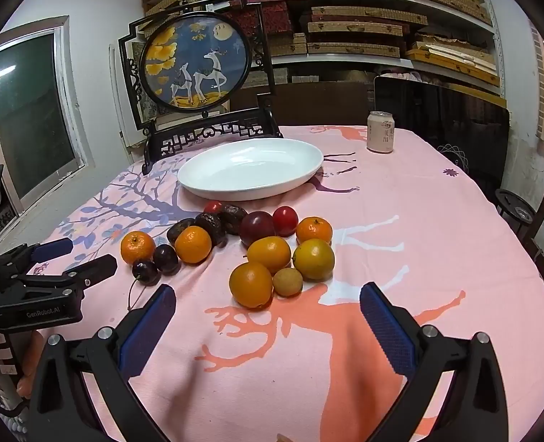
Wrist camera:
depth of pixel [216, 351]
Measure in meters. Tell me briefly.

Pixel [216, 351] lies at roughly 0.144 m from the camera.

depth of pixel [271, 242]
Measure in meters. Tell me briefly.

Pixel [271, 242] lies at roughly 0.200 m from the camera.

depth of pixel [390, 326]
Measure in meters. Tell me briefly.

Pixel [390, 326] lies at roughly 0.076 m from the camera.

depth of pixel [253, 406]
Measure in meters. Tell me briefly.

Pixel [253, 406] lies at roughly 0.107 m from the camera.

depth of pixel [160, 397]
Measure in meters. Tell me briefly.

Pixel [160, 397] lies at roughly 0.108 m from the camera.

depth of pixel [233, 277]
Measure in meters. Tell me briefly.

Pixel [233, 277] lies at roughly 0.174 m from the camera.

